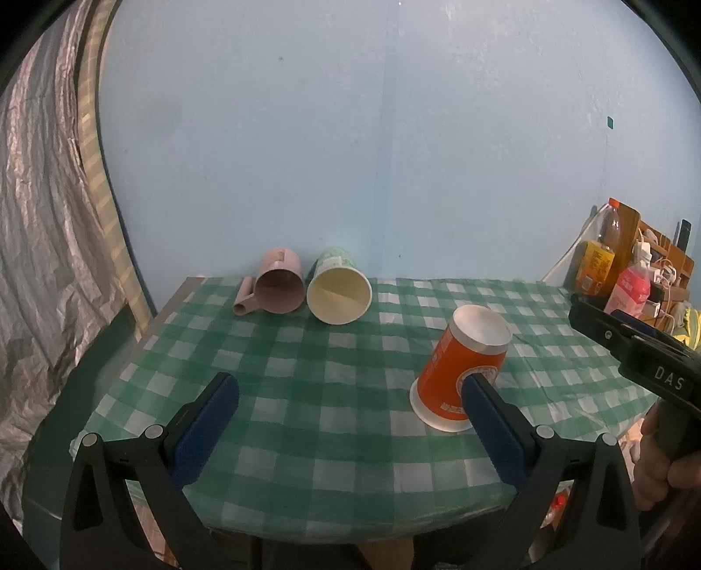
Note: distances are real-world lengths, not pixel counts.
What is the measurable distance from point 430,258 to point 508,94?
0.361 meters

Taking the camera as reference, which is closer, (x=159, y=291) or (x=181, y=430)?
(x=181, y=430)

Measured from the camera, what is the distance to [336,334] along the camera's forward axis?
358mm

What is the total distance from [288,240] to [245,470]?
0.362 m

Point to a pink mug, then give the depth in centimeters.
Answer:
(276, 287), 40.5 centimeters

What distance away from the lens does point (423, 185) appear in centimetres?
41.4

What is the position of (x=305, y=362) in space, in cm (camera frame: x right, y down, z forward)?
(-5.2, 8.0, 30.9)

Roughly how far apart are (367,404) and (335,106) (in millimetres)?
409

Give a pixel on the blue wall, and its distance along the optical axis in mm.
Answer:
(351, 154), 381 mm

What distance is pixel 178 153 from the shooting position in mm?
345

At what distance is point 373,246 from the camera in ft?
1.534

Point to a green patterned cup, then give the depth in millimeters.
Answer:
(338,287), 374 millimeters

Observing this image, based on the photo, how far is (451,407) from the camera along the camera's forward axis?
223 mm

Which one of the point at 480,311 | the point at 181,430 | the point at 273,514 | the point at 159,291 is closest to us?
the point at 181,430

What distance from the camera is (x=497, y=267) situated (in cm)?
50.4

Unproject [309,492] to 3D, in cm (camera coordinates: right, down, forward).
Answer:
(-3.3, 16.3, 17.8)

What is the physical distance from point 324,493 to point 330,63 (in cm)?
52.9

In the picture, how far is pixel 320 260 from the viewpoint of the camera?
418 mm

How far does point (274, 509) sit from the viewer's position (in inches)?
6.28

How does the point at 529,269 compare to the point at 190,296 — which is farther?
the point at 529,269
